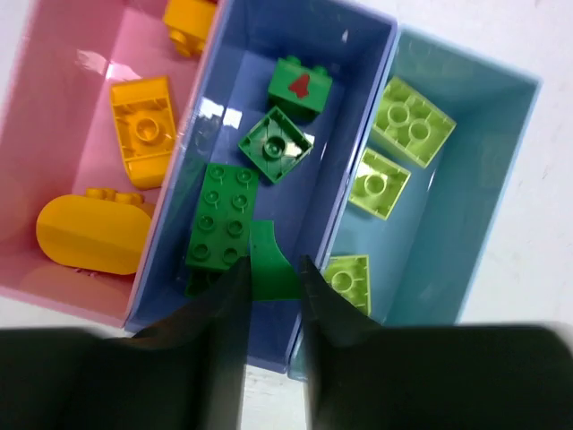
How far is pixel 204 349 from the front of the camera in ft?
0.223

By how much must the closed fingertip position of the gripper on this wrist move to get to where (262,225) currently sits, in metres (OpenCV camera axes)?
(-0.006, -0.016, 0.008)

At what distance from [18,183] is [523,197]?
30.1 cm

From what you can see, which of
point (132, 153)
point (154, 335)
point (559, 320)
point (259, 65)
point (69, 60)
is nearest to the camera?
point (154, 335)

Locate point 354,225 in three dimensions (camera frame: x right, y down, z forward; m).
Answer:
(0.043, 0.005, 0.230)

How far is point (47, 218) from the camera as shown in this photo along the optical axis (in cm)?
18.3

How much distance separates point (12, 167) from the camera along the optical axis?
6.19 inches

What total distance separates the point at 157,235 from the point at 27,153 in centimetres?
7.6

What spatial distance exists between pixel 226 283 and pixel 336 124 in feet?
0.458

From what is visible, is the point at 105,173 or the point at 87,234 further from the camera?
the point at 105,173

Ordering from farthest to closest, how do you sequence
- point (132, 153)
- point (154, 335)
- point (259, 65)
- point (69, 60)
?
point (259, 65)
point (132, 153)
point (69, 60)
point (154, 335)

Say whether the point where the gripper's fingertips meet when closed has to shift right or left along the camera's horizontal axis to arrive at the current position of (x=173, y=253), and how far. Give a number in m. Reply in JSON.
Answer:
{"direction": "left", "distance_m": 0.057}

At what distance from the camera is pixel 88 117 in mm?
206

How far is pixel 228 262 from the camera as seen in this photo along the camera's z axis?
0.620 feet

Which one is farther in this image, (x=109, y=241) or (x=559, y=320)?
(x=559, y=320)

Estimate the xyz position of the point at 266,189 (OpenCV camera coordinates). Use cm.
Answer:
(-1.4, -1.8, 22.4)

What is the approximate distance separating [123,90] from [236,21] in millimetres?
75

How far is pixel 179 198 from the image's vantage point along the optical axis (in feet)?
0.554

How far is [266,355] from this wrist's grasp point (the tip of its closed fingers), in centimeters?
4.6

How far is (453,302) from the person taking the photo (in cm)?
17.5

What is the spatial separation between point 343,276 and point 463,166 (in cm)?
9.4

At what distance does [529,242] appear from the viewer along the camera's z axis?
0.808 feet

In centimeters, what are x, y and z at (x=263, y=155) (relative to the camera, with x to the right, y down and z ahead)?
(-1.4, -3.6, 20.6)

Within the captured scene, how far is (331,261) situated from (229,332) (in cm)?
12.1

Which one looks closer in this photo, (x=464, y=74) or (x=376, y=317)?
(x=464, y=74)

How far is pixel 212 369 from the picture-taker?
0.242 feet

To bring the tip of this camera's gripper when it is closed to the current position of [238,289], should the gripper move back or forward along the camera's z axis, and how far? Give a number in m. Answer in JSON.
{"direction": "back", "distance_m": 0.039}
